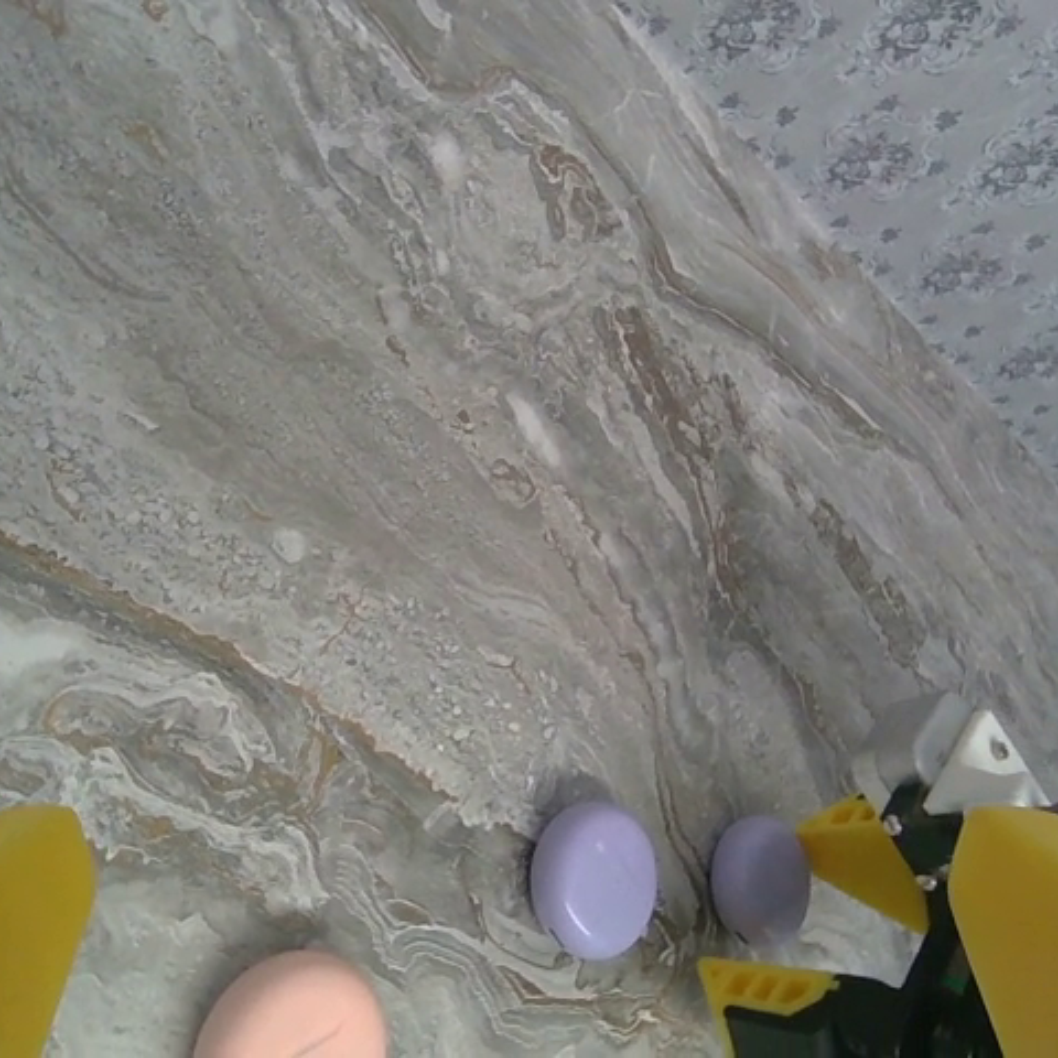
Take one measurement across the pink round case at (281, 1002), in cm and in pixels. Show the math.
Physical size ≈ 4.1 cm
Opposite edges: (217, 1002), (378, 1002)
Size in pixels = 378 - 217 = 161 px
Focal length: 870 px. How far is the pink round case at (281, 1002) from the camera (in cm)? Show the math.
Depth = focal length * physical size / size in pixels = 870 * 4.1 / 161 = 22.2 cm
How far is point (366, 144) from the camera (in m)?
0.310
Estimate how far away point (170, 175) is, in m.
0.258
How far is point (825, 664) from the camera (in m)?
0.428
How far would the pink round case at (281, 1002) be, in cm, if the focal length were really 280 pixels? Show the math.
Depth = focal length * physical size / size in pixels = 280 * 4.1 / 161 = 7.1 cm
